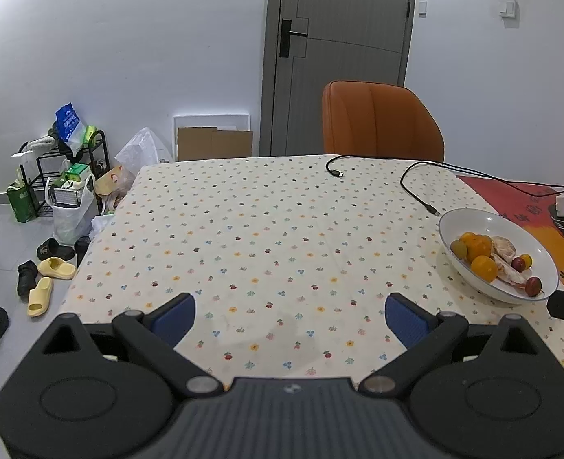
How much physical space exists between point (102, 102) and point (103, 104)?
20 millimetres

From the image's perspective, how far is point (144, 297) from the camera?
11.74 inches

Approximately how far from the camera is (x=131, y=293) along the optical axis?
30.1cm

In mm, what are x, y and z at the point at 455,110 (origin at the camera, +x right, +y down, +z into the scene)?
(856, -586, 1237)

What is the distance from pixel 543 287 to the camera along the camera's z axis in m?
0.295

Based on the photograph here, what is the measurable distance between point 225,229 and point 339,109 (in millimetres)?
464

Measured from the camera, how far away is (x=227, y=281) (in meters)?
0.331

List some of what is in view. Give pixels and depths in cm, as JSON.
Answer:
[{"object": "grey door", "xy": [339, 46], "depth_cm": 151.9}, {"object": "orange chair", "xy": [380, 123], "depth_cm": 82.0}, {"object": "cluttered black rack", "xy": [54, 153], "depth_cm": 146.8}, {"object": "blue bag", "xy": [67, 123], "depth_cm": 136.7}, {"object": "table", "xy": [253, 237], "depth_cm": 40.0}]

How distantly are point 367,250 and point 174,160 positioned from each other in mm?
1553

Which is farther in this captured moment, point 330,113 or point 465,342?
point 330,113

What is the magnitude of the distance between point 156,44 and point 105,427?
6.049 ft

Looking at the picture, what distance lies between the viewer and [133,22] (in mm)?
1264

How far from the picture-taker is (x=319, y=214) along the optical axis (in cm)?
45.5

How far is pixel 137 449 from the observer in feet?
0.126

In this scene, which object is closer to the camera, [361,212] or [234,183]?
[361,212]

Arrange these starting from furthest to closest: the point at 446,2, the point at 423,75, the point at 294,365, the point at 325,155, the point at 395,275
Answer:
the point at 423,75
the point at 446,2
the point at 325,155
the point at 395,275
the point at 294,365

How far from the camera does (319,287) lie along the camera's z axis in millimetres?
330

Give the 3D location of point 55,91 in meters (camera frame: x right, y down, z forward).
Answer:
(-1.447, -0.856, 1.368)
